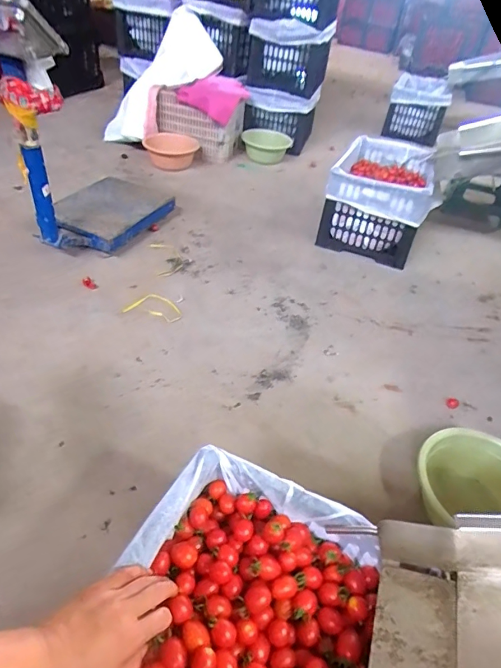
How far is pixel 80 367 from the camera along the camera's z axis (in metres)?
1.075

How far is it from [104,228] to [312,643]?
4.228ft

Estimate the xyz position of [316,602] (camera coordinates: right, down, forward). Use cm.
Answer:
(8.0, 32.7, 53.8)

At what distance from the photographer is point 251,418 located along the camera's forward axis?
101.4 centimetres

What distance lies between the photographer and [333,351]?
1224 mm

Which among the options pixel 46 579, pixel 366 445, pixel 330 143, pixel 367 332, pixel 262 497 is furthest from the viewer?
pixel 330 143

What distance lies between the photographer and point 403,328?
132.4cm

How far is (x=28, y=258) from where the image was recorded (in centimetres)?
137.1

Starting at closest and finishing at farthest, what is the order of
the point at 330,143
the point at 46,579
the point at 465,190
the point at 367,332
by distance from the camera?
the point at 46,579, the point at 367,332, the point at 465,190, the point at 330,143

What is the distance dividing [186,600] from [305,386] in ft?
2.169

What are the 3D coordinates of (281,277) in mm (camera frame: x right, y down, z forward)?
(104, -190, 1472)

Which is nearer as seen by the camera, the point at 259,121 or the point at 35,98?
the point at 35,98

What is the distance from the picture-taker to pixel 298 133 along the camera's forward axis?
7.770ft

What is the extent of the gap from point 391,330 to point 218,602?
971 mm

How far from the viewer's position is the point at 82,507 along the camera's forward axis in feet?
2.733

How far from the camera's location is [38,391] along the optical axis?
1.025m

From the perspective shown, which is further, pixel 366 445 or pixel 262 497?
pixel 366 445

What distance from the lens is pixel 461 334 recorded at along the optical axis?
4.340 ft

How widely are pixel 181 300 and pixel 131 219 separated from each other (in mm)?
398

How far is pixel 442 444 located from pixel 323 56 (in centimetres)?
203.6

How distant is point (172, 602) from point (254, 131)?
2.169 metres

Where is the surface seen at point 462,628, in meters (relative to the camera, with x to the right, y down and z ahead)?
(0.215, 0.299, 0.449)

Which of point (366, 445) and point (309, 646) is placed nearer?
point (309, 646)
